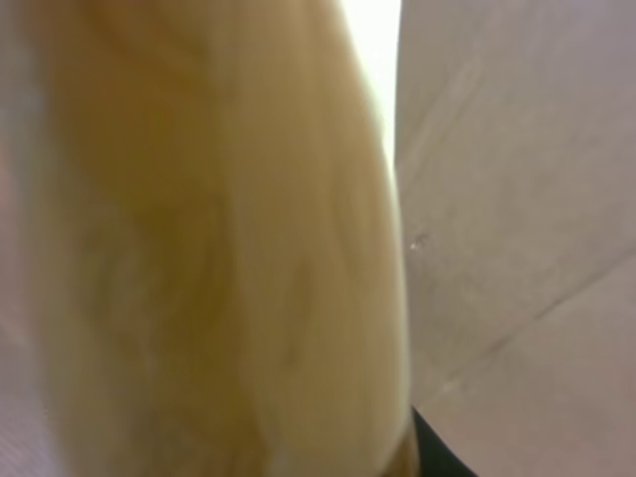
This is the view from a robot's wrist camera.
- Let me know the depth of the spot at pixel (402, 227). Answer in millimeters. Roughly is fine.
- Roughly 319 mm
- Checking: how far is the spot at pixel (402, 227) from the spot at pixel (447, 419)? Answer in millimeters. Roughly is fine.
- Roughly 212 mm
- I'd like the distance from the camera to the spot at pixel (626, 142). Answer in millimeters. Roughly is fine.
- Roughly 220 mm
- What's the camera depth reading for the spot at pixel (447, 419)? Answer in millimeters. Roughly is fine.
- Roughly 411 mm
